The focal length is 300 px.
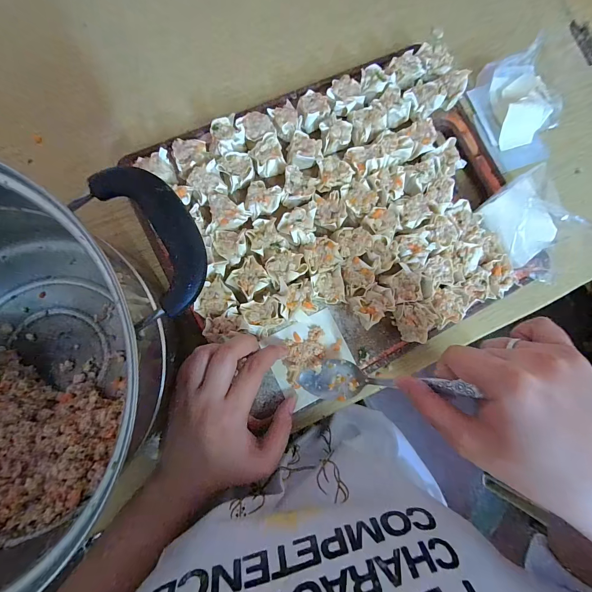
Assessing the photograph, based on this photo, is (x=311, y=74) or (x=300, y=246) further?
(x=311, y=74)

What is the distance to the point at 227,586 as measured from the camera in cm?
18.3

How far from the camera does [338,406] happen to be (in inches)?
12.45

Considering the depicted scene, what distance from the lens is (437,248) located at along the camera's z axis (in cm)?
30.7

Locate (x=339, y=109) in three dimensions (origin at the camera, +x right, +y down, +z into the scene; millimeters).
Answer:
(45, -195, 317)

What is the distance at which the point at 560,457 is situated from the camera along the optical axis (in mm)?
158

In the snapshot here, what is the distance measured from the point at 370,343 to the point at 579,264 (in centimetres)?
27.2

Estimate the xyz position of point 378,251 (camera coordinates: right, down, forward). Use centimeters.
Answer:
(8.2, -4.4, 30.0)

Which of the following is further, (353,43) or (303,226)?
(353,43)

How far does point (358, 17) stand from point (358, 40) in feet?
0.103

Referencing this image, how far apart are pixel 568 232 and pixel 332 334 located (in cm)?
28.3

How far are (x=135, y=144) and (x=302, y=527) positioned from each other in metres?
0.382

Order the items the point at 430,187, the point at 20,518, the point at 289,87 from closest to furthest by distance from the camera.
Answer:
the point at 20,518 < the point at 430,187 < the point at 289,87

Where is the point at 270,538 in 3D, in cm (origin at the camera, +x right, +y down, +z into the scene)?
(-1.7, 16.3, 20.4)

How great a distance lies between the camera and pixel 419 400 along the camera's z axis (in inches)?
8.44

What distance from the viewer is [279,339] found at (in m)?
0.294

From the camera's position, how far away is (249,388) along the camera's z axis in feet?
0.791

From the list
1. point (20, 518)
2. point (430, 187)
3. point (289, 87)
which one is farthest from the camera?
point (289, 87)

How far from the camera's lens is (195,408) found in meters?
0.237

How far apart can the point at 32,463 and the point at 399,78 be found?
0.498 m

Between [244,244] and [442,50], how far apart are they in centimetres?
30.4

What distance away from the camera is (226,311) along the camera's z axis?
0.276 metres

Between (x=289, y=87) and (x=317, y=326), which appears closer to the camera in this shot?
(x=317, y=326)
